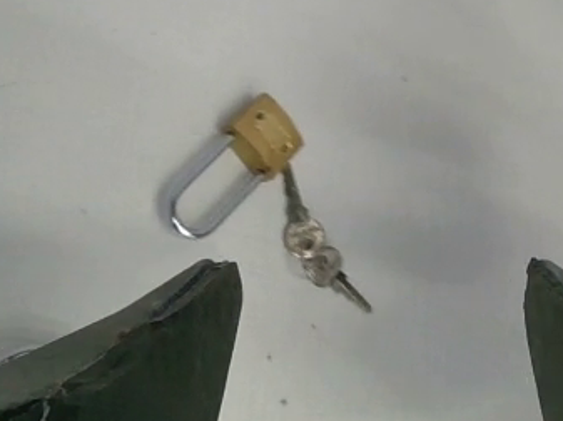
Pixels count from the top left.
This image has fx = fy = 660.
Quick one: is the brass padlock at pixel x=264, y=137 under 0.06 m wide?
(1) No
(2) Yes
2
